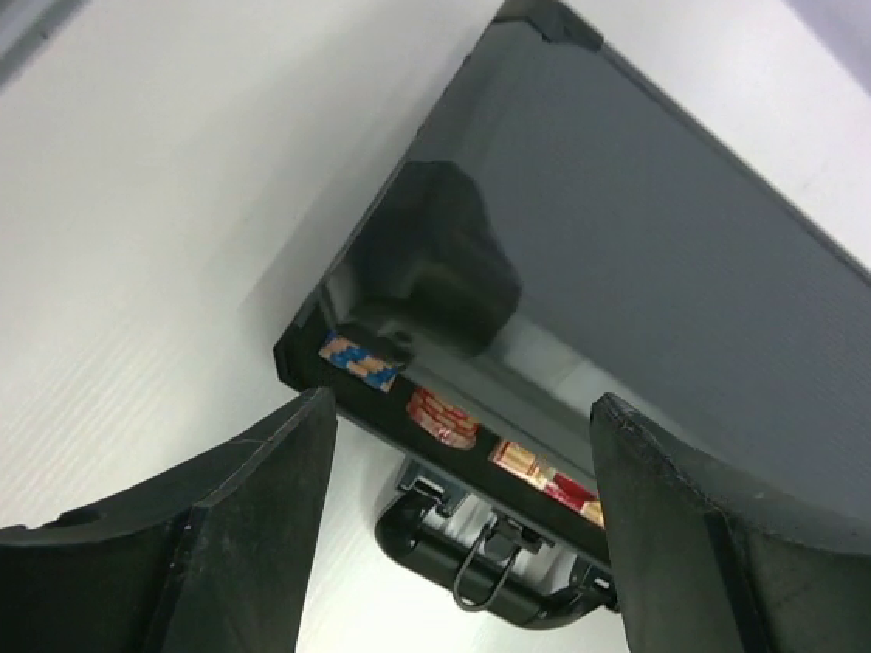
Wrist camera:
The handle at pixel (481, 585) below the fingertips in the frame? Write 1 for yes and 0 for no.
1
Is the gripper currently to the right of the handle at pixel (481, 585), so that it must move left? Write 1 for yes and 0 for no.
0
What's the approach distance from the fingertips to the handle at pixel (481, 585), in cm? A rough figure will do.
3
